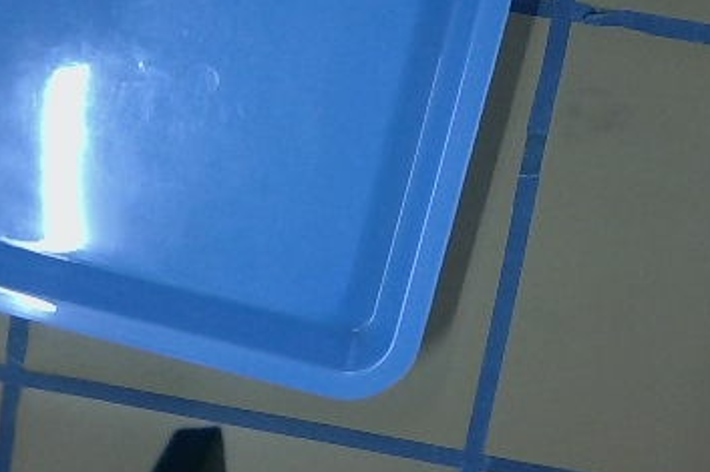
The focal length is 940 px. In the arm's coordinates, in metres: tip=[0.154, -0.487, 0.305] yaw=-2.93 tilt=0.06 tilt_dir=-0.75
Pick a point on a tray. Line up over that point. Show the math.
Tray: pixel (145, 45)
Going straight down, the gripper lands at: (480, 179)
Offset right in the picture ~ -0.166 m
Offset up in the picture ~ 0.073 m
Picture right, in the arm's axes = (cos(yaw), sin(yaw)) = (cos(-2.93), sin(-2.93)) = (-0.978, -0.210)
Picture up, in the arm's axes = (-sin(yaw), cos(yaw)) = (0.210, -0.978)
Move = offset right * picture right + offset up * picture up = -0.166 * (-0.978, -0.210) + 0.073 * (0.210, -0.978) = (0.178, -0.037) m
Target = tip + move = (0.154, -0.487) + (0.178, -0.037) = (0.332, -0.524) m
Distance to move = sqrt(0.178**2 + (-0.037)**2) = 0.182 m
Lined up to begin with (within 0.02 m)? 0.182 >= 0.02, so no
